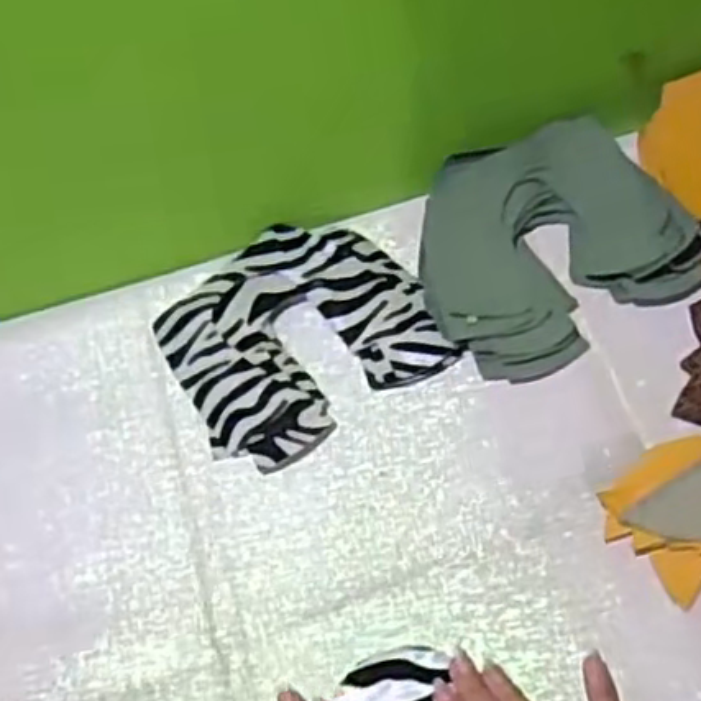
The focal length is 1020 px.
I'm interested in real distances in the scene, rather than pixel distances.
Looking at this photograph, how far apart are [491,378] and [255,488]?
159 millimetres

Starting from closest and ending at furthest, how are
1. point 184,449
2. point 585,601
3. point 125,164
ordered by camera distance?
point 585,601 < point 184,449 < point 125,164

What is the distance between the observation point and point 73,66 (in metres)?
0.680

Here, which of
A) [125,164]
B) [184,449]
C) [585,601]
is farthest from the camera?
[125,164]

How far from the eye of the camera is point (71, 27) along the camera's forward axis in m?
0.675

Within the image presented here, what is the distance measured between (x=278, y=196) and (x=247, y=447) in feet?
0.648

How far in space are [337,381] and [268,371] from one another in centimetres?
4.5

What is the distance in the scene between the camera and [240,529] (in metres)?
0.603

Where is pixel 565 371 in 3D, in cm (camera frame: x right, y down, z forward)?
(13.3, 1.3, 62.6)

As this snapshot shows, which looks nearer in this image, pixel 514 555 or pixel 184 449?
pixel 514 555

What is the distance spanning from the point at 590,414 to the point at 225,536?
0.227m

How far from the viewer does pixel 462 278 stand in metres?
0.654

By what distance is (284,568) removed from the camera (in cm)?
58.6

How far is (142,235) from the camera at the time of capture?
2.358 ft

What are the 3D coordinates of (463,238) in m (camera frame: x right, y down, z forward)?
(0.075, -0.074, 0.666)

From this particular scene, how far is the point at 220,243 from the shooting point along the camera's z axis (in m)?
0.728

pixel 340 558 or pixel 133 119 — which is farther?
pixel 133 119

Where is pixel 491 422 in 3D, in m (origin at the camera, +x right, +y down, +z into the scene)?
(0.086, 0.043, 0.617)

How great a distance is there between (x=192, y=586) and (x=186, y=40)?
0.359m

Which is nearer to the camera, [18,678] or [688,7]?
[18,678]

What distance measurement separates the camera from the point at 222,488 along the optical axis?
618 millimetres

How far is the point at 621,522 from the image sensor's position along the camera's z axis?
22.21 inches

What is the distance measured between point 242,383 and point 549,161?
0.250m
